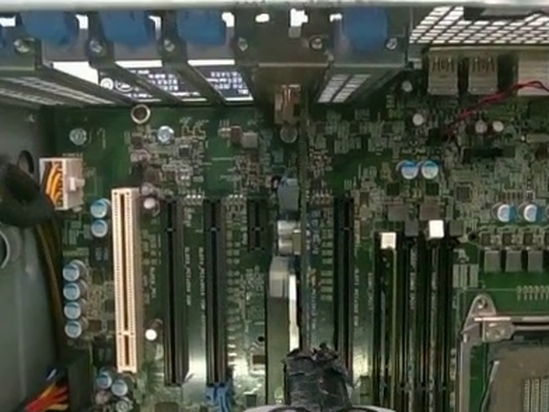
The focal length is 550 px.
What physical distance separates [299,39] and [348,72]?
19 mm

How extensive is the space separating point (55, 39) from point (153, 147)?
120mm

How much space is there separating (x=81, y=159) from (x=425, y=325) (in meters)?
0.18

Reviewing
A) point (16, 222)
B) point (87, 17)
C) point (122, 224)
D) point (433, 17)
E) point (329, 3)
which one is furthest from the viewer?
point (122, 224)

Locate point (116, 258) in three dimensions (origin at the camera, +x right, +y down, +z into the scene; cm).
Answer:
(-7.2, 2.4, 25.3)

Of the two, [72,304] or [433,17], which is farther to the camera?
[72,304]

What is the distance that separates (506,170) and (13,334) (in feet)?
0.77

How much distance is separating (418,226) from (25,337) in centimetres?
18.2

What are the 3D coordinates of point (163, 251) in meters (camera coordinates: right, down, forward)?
(-0.053, 0.022, 0.265)

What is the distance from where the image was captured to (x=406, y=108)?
258 mm

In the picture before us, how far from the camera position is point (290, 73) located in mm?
164

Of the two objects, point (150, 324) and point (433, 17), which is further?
point (150, 324)

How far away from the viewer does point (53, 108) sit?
258mm

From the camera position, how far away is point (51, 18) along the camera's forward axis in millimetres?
138

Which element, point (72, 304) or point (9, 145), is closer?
point (9, 145)

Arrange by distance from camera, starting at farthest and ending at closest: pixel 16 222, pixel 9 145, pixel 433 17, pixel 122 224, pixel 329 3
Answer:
pixel 122 224 > pixel 9 145 > pixel 16 222 > pixel 433 17 > pixel 329 3

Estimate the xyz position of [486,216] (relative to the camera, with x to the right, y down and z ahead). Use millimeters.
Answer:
(102, 5, 261)

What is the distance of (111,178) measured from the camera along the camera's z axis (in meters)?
0.26

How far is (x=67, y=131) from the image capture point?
0.861 feet

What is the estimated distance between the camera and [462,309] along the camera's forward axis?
0.27 m

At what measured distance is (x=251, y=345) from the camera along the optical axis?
268 millimetres

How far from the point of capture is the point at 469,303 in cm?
26.4

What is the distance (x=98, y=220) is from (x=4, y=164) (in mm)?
59
